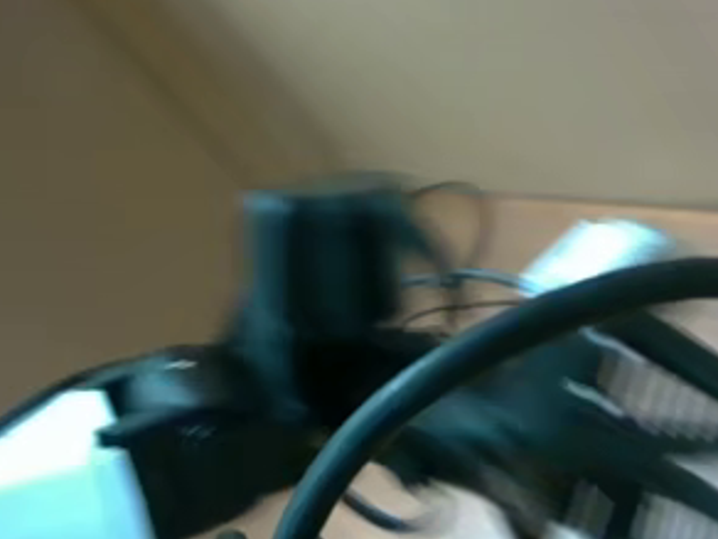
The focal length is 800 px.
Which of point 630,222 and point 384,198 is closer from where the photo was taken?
point 384,198

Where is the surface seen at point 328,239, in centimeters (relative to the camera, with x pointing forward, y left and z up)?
(31.6, 1.3, 1.2)

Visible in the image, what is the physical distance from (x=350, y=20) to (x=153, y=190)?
313mm

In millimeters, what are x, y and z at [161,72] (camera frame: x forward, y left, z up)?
(909, 231, 228)

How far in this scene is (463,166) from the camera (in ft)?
2.874

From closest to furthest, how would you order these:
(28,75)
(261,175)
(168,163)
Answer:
(28,75) → (168,163) → (261,175)

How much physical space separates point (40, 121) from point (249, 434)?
2.174 feet

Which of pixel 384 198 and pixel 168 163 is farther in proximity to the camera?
pixel 168 163

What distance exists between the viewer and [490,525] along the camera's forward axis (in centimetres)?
59.0

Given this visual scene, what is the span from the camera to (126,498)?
0.945 feet

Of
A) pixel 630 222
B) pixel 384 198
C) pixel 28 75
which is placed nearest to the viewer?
pixel 384 198

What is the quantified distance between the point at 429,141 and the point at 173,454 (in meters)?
0.638

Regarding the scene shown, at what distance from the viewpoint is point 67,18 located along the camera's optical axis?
0.843 metres

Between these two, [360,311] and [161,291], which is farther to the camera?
[161,291]

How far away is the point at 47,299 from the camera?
2.865 ft

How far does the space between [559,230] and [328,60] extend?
0.309 m

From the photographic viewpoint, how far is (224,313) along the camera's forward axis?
1.002 metres

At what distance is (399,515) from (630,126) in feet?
1.184

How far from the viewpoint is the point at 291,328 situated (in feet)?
1.035

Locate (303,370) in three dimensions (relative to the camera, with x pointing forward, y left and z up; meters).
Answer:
(0.317, 0.023, -0.040)

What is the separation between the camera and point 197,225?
3.174 feet

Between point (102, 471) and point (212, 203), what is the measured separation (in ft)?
2.339

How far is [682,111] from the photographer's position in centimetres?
61.1
